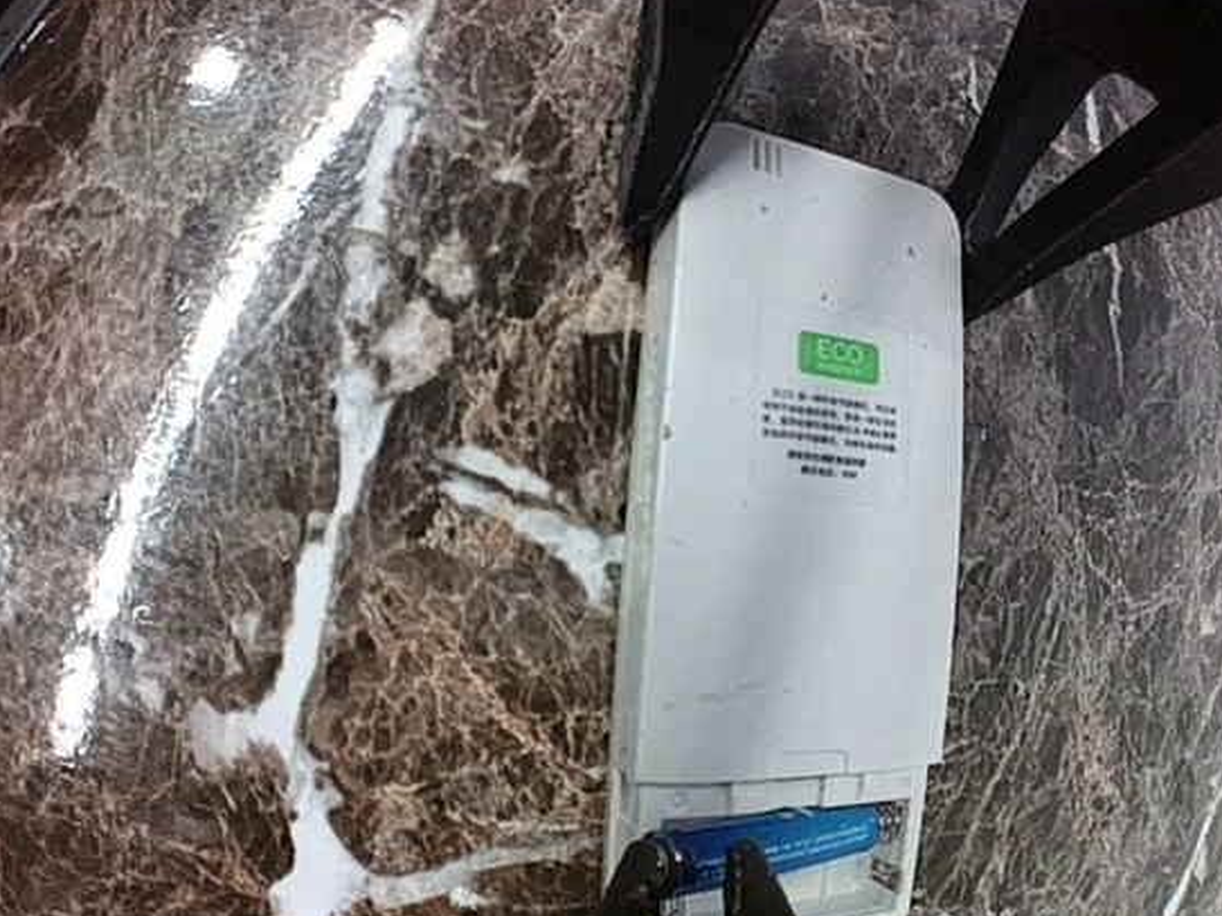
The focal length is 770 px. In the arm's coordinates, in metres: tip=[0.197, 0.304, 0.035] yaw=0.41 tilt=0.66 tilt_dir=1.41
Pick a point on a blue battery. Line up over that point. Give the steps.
Blue battery: at (797, 838)
Where the gripper would land: (685, 863)
Offset right in the picture ≈ 0.020 m
Offset up in the picture ≈ -0.001 m
Picture right, in the arm's axes = (cos(yaw), sin(yaw)) = (cos(0.41), sin(0.41)) = (0.917, 0.399)
Picture up, in the arm's axes = (-sin(yaw), cos(yaw)) = (-0.399, 0.917)
Move = offset right × picture right + offset up × picture up = 0.020 × (0.917, 0.399) + (-0.001) × (-0.399, 0.917) = (0.019, 0.007) m
Goal = tip + move = (0.197, 0.304) + (0.019, 0.007) = (0.216, 0.311) m
Distance to move = √(0.019² + 0.007²) = 0.02025 m
Lined up before moving (within 0.02 m)? 0.02025 ≥ 0.02, so no
